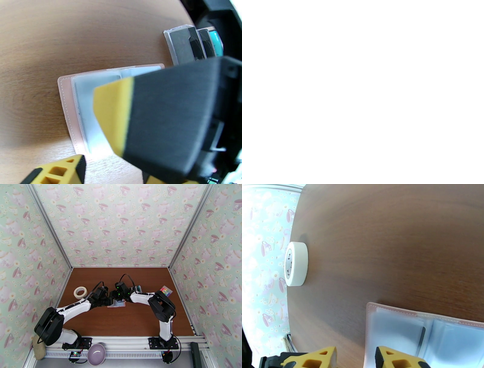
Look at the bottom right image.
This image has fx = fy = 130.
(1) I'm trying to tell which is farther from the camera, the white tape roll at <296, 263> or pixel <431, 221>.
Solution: Comparing pixel <431, 221> and the white tape roll at <296, 263>, the more distant object is the white tape roll at <296, 263>.
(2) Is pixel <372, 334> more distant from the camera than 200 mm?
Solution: no
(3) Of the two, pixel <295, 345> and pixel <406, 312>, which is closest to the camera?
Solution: Pixel <295, 345> and pixel <406, 312> differ in depth, and the closer of them is pixel <406, 312>.
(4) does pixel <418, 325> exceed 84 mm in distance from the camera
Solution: yes
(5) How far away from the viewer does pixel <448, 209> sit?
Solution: Relative to the camera, pixel <448, 209> sits at a depth of 78 mm.
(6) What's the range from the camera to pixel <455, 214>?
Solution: Pixel <455, 214> sits 75 mm from the camera.
